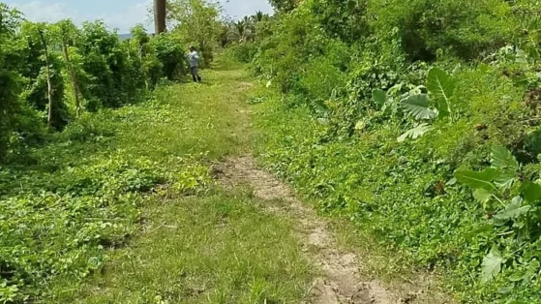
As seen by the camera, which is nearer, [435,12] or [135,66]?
[435,12]

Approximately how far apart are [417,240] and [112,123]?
261 inches

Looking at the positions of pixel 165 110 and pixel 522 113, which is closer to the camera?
pixel 522 113

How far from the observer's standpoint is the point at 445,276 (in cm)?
351

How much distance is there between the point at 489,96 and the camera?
382 cm

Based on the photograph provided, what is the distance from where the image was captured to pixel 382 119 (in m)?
6.47

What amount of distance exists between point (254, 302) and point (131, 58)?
455 inches

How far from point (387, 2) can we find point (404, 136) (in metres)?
2.70

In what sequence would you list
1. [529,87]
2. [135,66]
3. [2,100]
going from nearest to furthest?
[529,87] < [2,100] < [135,66]

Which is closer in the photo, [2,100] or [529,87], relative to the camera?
[529,87]

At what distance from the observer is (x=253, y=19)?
34455mm

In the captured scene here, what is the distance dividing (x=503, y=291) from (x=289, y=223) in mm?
2062

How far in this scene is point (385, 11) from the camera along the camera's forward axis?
7.18m

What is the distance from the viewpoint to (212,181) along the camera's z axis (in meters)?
5.94

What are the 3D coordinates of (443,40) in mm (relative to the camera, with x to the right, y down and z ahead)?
(2258, -1456, 6710)

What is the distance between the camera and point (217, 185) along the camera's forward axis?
583cm

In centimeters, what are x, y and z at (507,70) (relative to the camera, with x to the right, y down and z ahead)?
(193, -67, 417)

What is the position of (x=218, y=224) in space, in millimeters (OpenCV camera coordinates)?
(-449, 627, 4724)

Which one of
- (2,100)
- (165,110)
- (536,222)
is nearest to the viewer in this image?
(536,222)

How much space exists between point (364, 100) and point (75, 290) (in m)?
4.72

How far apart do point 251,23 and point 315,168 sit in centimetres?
2964

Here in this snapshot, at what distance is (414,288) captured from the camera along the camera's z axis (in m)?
3.48

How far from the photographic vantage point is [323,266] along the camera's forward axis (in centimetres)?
389
